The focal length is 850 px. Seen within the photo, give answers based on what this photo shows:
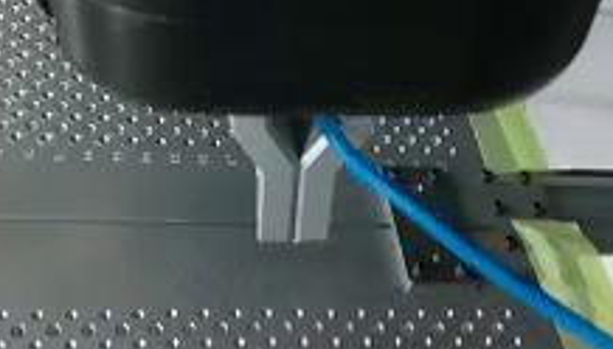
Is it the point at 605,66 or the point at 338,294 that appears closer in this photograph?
the point at 338,294

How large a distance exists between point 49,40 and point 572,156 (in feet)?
1.355

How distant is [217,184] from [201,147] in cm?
3.4

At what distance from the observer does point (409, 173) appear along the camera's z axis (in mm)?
626

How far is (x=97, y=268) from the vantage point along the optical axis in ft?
1.712

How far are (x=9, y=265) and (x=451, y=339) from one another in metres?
0.280

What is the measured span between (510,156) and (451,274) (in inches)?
5.30

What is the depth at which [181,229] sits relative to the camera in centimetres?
55.6

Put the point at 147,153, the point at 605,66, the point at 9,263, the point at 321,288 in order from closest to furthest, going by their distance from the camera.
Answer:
the point at 9,263
the point at 321,288
the point at 147,153
the point at 605,66

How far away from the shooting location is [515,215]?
629mm

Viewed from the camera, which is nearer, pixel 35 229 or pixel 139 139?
pixel 35 229

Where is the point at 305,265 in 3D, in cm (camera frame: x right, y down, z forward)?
(-0.1, 6.0, 56.0)

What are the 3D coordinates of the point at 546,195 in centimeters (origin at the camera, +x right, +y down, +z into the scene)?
(17.8, 1.6, 65.5)

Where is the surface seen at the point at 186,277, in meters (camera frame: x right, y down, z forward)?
(-0.075, 0.065, 0.533)

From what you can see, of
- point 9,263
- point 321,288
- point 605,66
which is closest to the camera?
point 9,263

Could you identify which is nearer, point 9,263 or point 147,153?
point 9,263

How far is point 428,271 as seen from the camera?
1.876 feet

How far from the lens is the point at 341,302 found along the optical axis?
1.800 feet

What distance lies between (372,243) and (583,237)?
158 millimetres

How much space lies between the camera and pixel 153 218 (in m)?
0.556

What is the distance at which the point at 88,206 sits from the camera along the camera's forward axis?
550mm

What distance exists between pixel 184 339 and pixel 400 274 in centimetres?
15.4

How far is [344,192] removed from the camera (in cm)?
60.9
